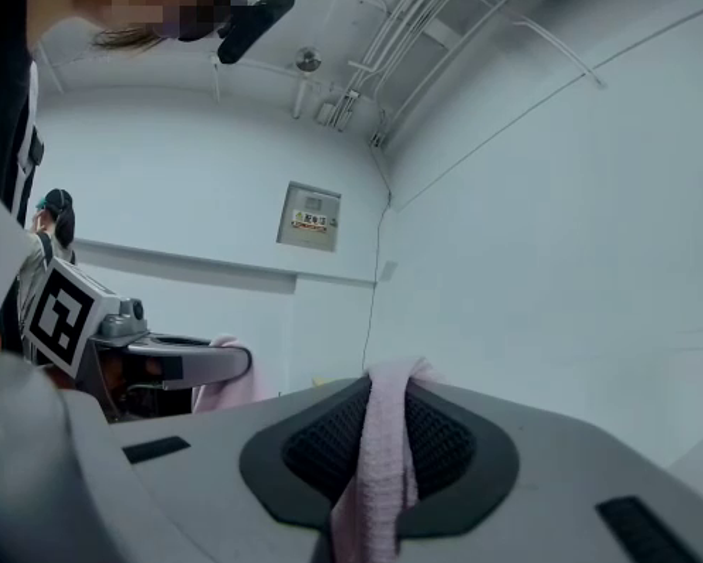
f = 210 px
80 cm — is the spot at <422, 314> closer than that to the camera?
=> no
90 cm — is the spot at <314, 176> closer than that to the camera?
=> no
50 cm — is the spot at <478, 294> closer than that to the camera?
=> no
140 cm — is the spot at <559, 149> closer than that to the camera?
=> yes
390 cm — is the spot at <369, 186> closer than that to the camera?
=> yes
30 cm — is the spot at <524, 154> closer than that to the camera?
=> no
